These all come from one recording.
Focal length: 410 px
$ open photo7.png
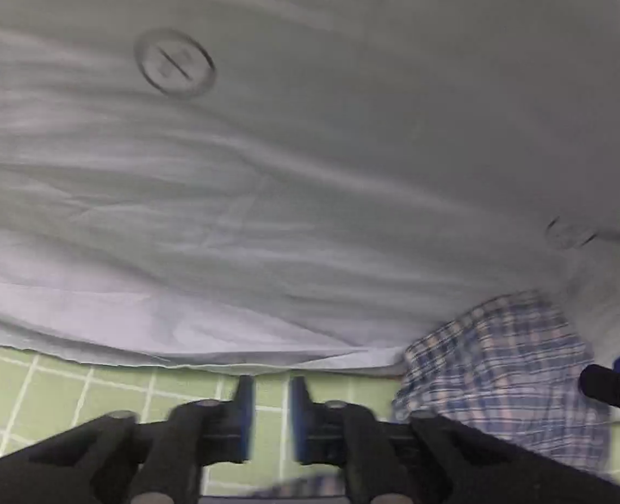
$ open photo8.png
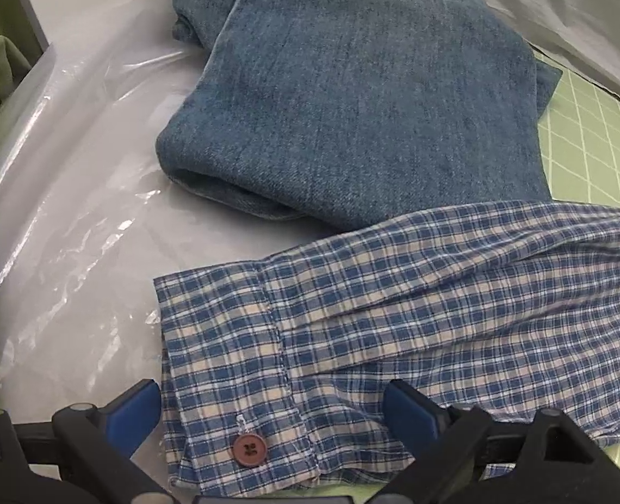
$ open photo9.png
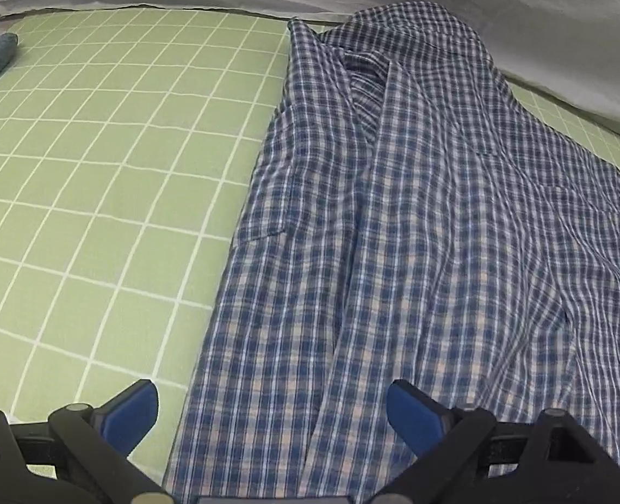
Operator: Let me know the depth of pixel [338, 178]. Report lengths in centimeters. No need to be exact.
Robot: 25 centimeters
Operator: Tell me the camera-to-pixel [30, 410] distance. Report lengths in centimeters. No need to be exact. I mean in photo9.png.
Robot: 17 centimeters
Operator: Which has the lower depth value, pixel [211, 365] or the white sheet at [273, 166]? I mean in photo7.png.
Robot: the white sheet at [273, 166]
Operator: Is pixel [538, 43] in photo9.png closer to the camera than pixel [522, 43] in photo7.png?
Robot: no
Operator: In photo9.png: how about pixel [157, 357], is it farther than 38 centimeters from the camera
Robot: no
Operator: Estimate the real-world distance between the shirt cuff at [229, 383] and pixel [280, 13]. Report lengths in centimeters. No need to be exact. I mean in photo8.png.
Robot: 26 centimeters
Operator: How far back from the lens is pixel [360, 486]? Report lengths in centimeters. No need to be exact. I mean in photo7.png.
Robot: 6 centimeters
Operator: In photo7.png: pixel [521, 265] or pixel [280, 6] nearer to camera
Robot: pixel [280, 6]
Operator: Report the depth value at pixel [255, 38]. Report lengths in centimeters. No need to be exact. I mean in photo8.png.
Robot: 25 centimeters
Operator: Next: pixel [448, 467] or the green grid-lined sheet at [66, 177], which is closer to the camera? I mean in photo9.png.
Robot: pixel [448, 467]
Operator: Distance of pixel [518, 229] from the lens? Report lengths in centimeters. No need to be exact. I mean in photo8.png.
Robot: 19 centimeters
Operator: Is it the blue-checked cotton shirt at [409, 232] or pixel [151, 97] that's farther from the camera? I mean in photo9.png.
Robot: pixel [151, 97]
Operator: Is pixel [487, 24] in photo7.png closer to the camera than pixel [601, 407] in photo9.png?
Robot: yes
